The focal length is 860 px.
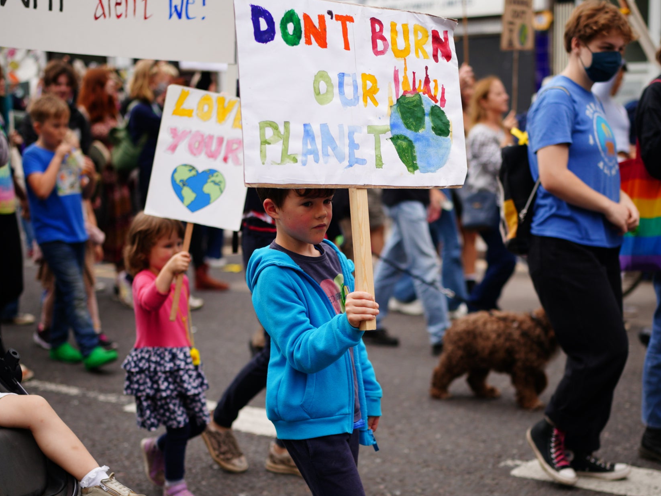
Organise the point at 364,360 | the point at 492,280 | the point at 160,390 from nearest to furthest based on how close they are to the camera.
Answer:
the point at 364,360, the point at 160,390, the point at 492,280

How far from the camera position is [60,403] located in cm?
543

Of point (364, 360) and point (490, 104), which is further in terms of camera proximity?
point (490, 104)

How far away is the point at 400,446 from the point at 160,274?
1856 mm

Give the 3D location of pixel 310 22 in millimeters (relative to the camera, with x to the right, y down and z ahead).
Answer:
(-59, -652, 2520)

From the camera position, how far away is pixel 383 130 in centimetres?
260

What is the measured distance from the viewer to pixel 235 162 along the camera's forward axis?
4.11 meters

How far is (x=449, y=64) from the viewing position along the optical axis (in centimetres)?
279

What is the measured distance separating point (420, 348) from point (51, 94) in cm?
353

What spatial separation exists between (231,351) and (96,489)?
4.07 m

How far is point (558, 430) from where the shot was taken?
4063 millimetres

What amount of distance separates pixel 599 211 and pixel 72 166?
3993 millimetres

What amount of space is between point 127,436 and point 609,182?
2.91 m

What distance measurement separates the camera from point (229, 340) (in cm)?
713

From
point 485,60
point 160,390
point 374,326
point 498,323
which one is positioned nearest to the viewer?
point 374,326

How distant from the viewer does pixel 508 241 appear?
4.22 m

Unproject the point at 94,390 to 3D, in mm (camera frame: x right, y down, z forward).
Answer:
(-1580, 952, 5743)

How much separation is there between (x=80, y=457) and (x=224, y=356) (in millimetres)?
3903

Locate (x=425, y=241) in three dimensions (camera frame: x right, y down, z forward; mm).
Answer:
(763, -48, 6956)

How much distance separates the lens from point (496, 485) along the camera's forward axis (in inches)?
163

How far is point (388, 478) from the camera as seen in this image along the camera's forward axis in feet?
13.9

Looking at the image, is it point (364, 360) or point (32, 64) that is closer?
point (364, 360)

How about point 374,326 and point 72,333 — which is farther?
point 72,333
